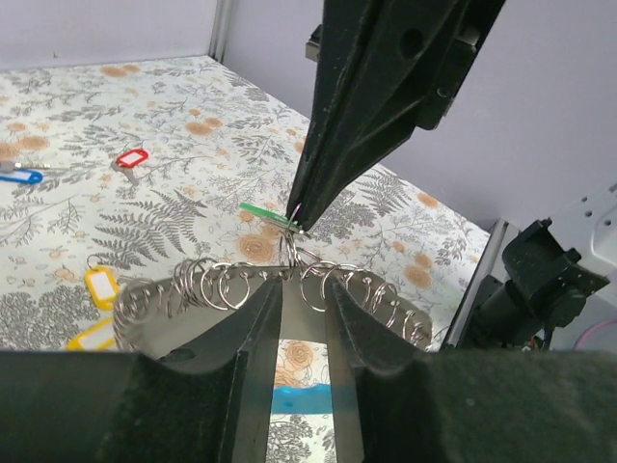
For this image, determine the depth of the surface at 256,196. Answer: 52.0 cm from the camera.
Need depth of the surface at 237,344 from the camera. Answer: Close to 8.1 cm.
How far is the surface at 540,180 from me, looking through this camera? Answer: It's 65.5 cm away.
Is the camera closer to the surface at 64,86 than to the surface at 332,419? Return a boolean. Answer: false
The surface at 152,234 or the surface at 230,342, which one's closer? Answer: Pretty sure it's the surface at 230,342.
Compute the norm of the vector from the surface at 230,342 to the surface at 64,86. Answer: Approximately 64.7 cm.
Give the 3D distance separating the surface at 540,180 and the surface at 332,419. Answer: About 57.0 cm, straight-line.
